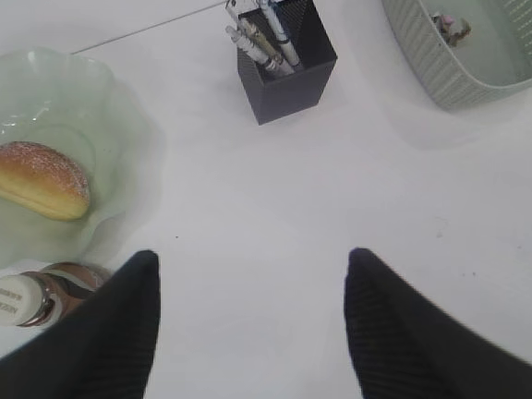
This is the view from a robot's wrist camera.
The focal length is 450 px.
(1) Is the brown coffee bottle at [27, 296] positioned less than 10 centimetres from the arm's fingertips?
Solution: No.
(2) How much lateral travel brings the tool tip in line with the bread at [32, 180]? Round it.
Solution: Left: 20 centimetres.
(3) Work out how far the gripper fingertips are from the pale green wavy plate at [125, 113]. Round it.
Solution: 37 centimetres.
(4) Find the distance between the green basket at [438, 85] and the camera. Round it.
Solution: 47 centimetres.
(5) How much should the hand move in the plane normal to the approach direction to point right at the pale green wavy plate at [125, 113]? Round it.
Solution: Left: 13 centimetres; down: 5 centimetres.
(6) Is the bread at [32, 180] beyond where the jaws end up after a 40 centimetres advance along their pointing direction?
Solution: No.
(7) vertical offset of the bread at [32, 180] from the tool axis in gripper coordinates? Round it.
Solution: Down: 9 centimetres.
